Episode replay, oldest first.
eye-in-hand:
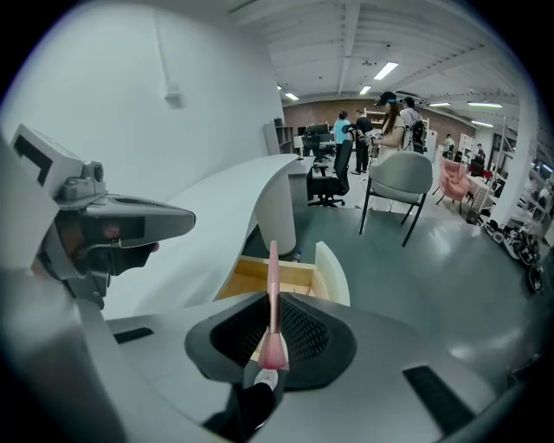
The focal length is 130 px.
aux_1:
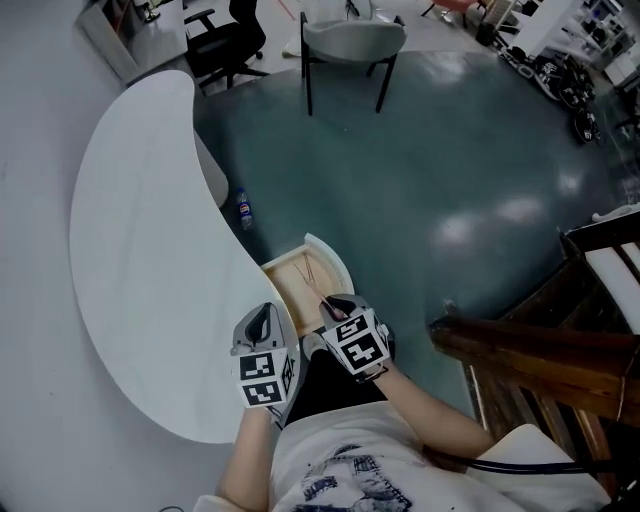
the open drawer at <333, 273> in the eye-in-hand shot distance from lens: 217 mm.
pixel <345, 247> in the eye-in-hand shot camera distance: 1088 mm.
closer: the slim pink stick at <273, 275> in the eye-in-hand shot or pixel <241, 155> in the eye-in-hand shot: The slim pink stick at <273, 275> in the eye-in-hand shot.
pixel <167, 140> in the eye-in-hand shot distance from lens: 506 mm.
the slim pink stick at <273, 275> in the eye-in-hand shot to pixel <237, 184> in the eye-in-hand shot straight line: 440 mm.
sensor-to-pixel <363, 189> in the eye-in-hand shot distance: 2294 mm.
